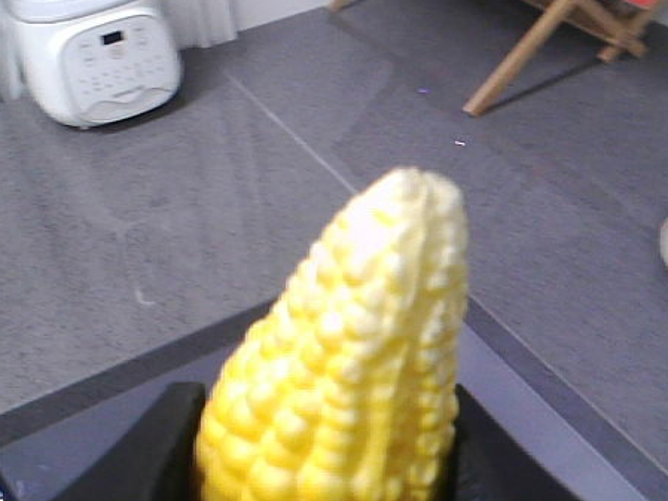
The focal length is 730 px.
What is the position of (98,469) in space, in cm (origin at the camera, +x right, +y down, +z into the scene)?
(-2.8, 2.6, 8.7)

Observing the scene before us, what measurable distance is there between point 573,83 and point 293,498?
1.077 metres

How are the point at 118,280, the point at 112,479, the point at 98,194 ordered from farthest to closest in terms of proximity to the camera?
the point at 98,194 → the point at 118,280 → the point at 112,479

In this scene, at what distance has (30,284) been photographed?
2.634 feet

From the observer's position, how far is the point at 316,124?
40.22 inches

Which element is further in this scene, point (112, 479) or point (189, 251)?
point (189, 251)

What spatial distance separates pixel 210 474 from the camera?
3.98 inches

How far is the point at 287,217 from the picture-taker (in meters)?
0.869

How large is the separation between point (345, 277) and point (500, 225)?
76.1 cm

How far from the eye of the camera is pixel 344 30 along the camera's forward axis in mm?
1247

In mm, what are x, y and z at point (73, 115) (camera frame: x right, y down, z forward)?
(-352, -184, 998)

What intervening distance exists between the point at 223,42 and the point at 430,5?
375 mm

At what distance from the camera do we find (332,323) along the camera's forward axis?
0.094 m

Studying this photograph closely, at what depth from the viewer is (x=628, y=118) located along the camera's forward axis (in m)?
0.989

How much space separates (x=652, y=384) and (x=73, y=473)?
468mm

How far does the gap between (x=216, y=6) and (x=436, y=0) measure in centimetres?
40.1

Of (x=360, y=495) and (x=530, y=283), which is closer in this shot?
(x=360, y=495)

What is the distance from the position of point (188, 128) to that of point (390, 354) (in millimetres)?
977

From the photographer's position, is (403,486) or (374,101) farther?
(374,101)

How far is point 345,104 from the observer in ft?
3.464

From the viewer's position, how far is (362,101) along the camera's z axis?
106.3cm

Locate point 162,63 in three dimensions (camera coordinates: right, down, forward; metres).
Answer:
(-0.236, -0.260, 1.021)

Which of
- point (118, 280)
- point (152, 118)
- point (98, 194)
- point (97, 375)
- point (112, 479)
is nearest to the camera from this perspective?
point (112, 479)
